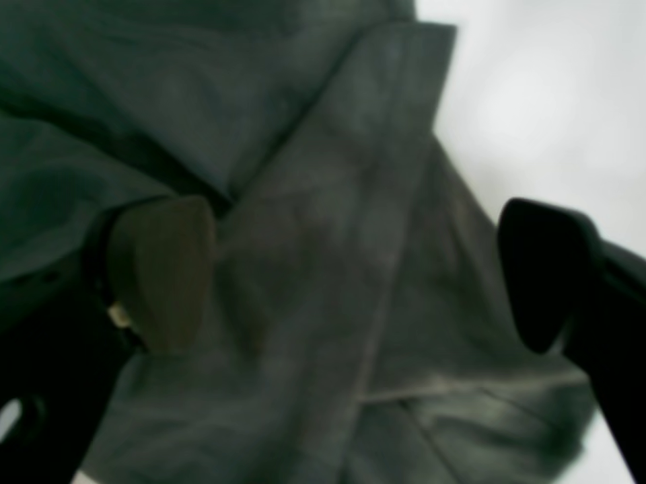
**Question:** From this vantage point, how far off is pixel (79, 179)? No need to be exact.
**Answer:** 114 millimetres

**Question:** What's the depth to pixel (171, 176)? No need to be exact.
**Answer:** 118 millimetres

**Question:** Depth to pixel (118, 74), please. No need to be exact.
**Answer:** 116 millimetres

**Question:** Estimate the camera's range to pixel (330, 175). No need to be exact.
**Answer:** 105 millimetres

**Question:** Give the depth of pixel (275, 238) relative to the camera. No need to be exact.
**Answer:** 106 millimetres

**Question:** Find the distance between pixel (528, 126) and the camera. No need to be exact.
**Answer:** 123 millimetres

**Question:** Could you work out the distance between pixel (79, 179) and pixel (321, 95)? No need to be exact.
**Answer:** 76 millimetres

